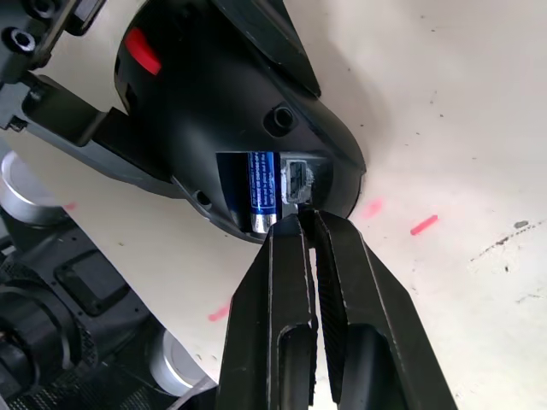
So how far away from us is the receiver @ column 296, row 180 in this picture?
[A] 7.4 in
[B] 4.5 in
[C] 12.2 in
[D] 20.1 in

[B]

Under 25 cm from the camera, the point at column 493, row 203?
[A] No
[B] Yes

[B]

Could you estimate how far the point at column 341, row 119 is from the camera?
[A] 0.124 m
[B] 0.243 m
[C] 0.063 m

[A]

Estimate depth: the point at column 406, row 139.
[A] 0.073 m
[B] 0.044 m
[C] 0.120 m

[C]

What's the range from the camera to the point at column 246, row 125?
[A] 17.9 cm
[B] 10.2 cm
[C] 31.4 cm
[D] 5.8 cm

[B]

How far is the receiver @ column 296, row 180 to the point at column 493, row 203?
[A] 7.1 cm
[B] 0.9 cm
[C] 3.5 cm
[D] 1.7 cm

[A]

